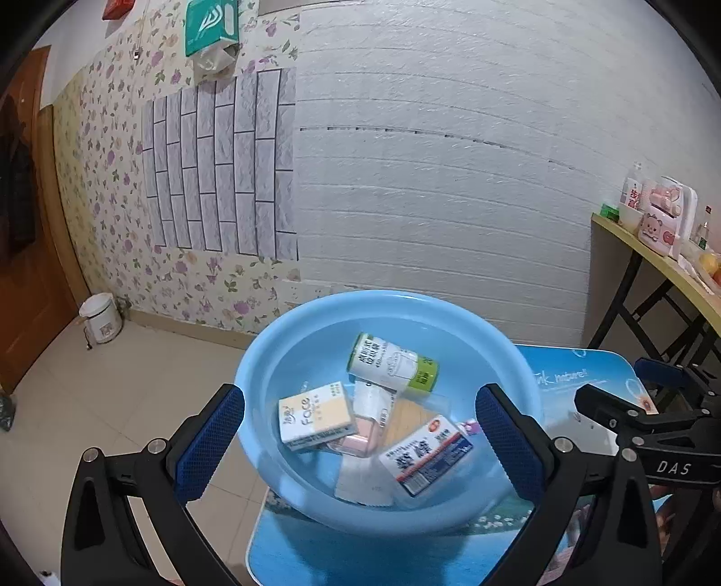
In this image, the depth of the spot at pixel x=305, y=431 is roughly 20.7 cm.
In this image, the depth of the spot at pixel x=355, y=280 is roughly 86.0 cm.
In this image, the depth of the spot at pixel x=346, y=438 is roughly 22.0 cm.
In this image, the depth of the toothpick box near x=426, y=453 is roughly 18.8 cm.
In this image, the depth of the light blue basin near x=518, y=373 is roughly 21.7 cm.
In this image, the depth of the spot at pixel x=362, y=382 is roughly 30.1 cm.
